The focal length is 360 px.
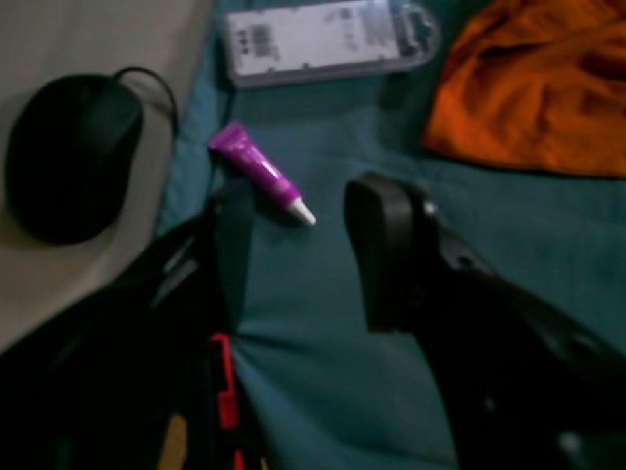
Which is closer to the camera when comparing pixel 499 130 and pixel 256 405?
pixel 256 405

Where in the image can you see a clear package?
[327,39]

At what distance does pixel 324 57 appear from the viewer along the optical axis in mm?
228

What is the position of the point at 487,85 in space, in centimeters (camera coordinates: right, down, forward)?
(12.1, -10.4, 24.5)

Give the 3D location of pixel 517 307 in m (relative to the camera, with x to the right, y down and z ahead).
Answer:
(0.035, 0.013, 0.060)

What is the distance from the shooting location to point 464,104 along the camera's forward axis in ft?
0.789

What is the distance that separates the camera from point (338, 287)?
0.220 meters

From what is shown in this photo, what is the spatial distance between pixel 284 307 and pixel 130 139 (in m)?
0.135

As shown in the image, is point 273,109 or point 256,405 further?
point 273,109

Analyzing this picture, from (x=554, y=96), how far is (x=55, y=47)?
1.123ft

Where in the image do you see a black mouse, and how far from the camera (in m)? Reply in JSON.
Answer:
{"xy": [70, 156], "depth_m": 0.194}

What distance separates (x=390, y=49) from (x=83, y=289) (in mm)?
244

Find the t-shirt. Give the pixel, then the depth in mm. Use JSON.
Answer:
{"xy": [585, 92], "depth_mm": 247}

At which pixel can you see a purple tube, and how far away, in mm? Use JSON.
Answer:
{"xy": [262, 172], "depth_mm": 219}

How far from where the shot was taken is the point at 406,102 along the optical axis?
24.4 cm

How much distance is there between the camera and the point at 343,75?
238mm

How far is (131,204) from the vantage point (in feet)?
0.728

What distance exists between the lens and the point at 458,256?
0.076m

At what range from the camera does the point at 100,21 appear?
0.792 feet

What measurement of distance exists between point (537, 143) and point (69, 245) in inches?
12.21
